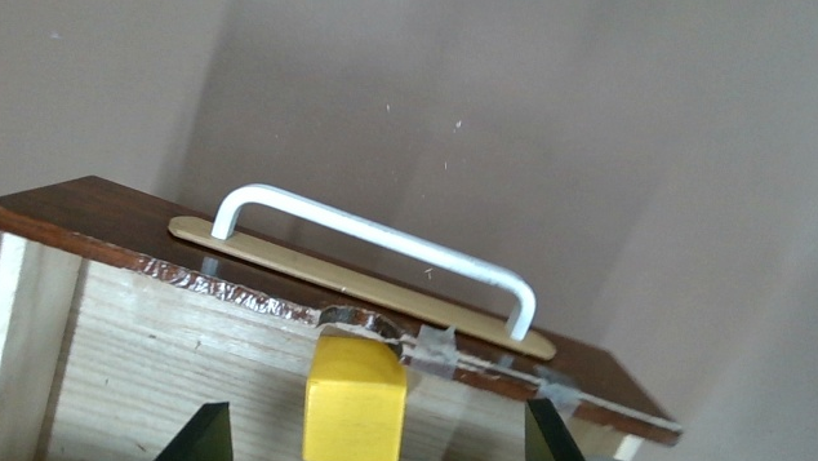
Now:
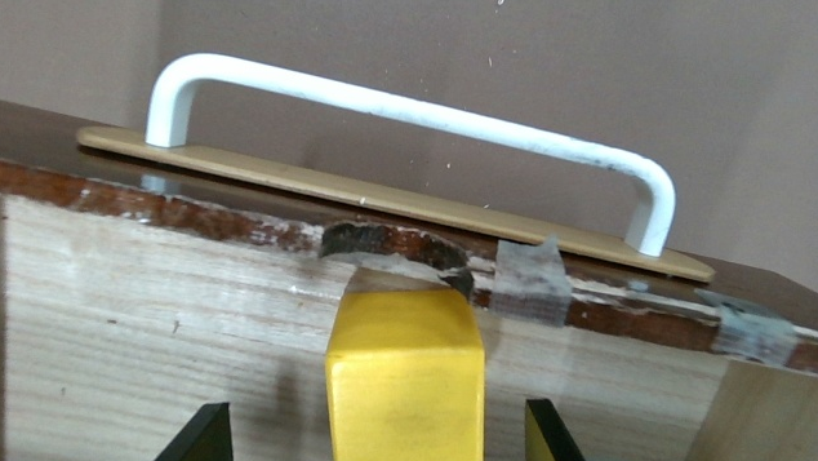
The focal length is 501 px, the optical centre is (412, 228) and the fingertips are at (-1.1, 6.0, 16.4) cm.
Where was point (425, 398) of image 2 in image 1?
[366, 413]
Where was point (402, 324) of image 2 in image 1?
[357, 364]
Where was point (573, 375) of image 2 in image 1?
[468, 407]
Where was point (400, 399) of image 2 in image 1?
[350, 413]
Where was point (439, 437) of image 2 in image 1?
[372, 439]
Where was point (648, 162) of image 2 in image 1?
[521, 283]
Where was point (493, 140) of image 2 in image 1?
[426, 259]
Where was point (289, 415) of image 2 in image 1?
[269, 414]
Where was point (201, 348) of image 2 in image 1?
[213, 361]
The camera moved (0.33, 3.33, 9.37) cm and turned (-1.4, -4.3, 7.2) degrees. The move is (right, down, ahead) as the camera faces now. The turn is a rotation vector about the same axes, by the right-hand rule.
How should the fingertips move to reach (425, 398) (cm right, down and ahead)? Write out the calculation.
Same point in image 1: (366, 413)
Lens distortion: small
Corrected for the turn = (366, 413) rotated by (1.4, 4.3, -7.2) degrees = (426, 401)
Parallax in y = 401 - 398 = 3 px, too small to triangulate
Depth ≈ 14.7 cm
Right of the camera = (x - centre x) × depth / focal length = (425 - 412) × 14.7 / 501 = 0.4 cm
Down from the camera = (y - centre y) × depth / focal length = (398 - 228) × 14.7 / 501 = 5.0 cm
From the fingertips = (right, down, depth) - fingertips = (0.4, 5.0, 14.7) - (-1.1, 6.0, 16.4) = (1.5, -1.0, -1.7) cm
If I closed now, would that point be between the fingertips? maybe
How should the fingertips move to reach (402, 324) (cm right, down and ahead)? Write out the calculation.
Same point in image 1: (357, 364)
Lens distortion: small
Corrected for the turn = (357, 364) rotated by (1.4, 4.3, -7.2) degrees = (411, 354)
Parallax in y = 354 - 324 = 30 px
Pixels from centre = 354 - 228 = 126 px
Depth = (focal length × move down - pixels from centre × move ahead) / parallax = (501 × 3.33 - 126 × 9.37) / 30 = (1668.33 - 1180.62) / 30 = 487.71 / 30 = 16.3 cm
Right of the camera = (x - centre x) × depth / focal length = (402 - 412) × 16.3 / 501 = -0.3 cm
Down from the camera = (y - centre y) × depth / focal length = (324 - 228) × 16.3 / 501 = 3.1 cm
From the fingertips = (right, down, depth) - fingertips = (-0.3, 3.1, 16.3) - (-1.1, 6.0, 16.4) = (0.8, -2.9, -0.1) cm
If I closed now, would that point be between the fingertips? no
